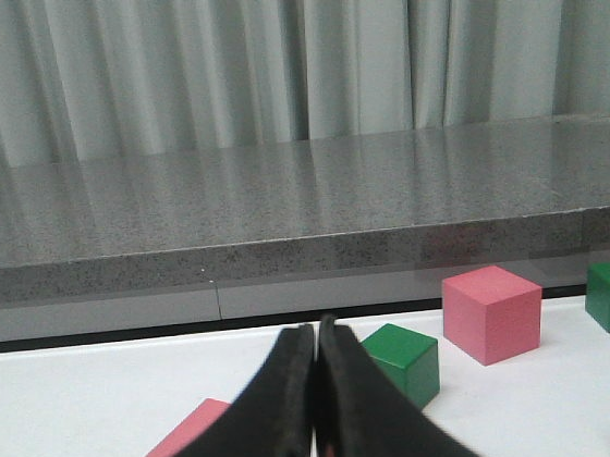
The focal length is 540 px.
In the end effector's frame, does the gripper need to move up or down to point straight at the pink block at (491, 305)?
down
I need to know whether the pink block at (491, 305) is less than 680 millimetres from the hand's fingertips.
yes
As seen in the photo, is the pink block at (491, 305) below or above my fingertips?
above
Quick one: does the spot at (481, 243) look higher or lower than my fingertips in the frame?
higher
